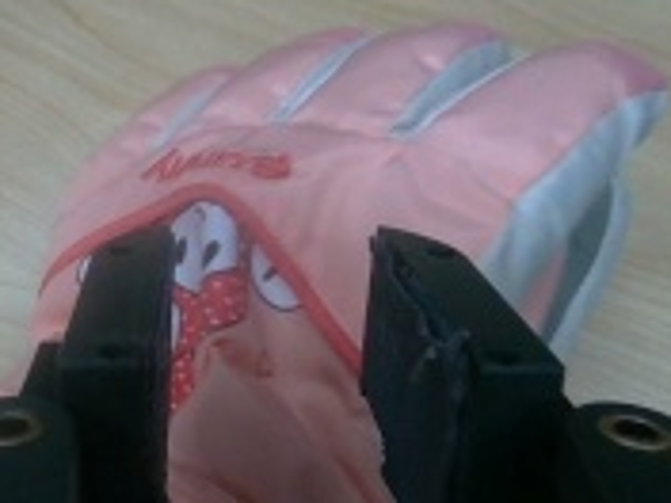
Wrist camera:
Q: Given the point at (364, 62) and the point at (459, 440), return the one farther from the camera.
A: The point at (364, 62) is deeper.
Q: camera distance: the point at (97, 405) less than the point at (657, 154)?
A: yes
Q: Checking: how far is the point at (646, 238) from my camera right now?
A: Its depth is about 250 mm.
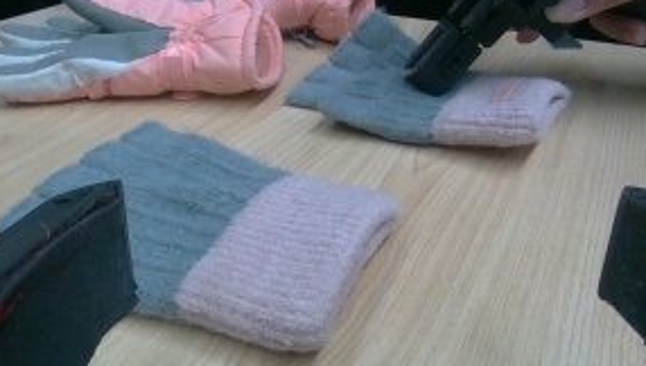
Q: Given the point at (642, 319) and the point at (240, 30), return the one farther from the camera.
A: The point at (240, 30) is deeper.
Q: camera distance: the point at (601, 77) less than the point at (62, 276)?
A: no
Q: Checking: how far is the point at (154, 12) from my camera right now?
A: Its depth is about 340 mm.
